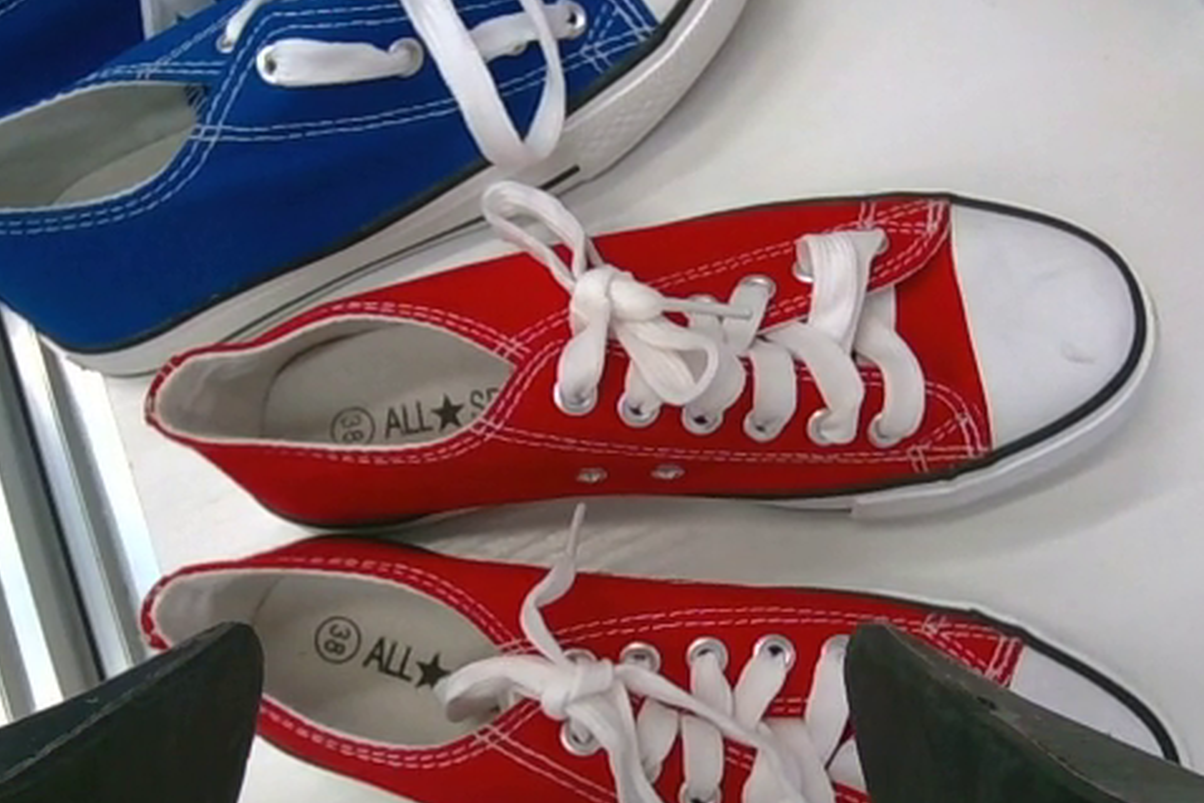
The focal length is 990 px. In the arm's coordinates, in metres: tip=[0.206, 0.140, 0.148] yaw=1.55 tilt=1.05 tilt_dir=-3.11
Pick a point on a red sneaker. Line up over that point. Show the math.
Red sneaker: at (895, 351)
Spot straight below the gripper: (581, 667)
Gap right in the picture: about 0.074 m
Gap up in the picture: about 0.077 m
Picture right, in the arm's axes = (cos(yaw), sin(yaw)) = (cos(1.55), sin(1.55)) = (0.021, 1.000)
Picture up, in the arm's axes = (-sin(yaw), cos(yaw)) = (-1.000, 0.021)
Move = gap right * picture right + gap up * picture up = 0.074 * (0.021, 1.000) + 0.077 * (-1.000, 0.021) = (-0.075, 0.076) m
New position = tip + move = (0.206, 0.140) + (-0.075, 0.076) = (0.131, 0.216) m
Length of the move = sqrt((-0.075)^2 + 0.076^2) = 0.107 m
Lined up to begin with (within 0.02 m)? 0.107 >= 0.02, so no
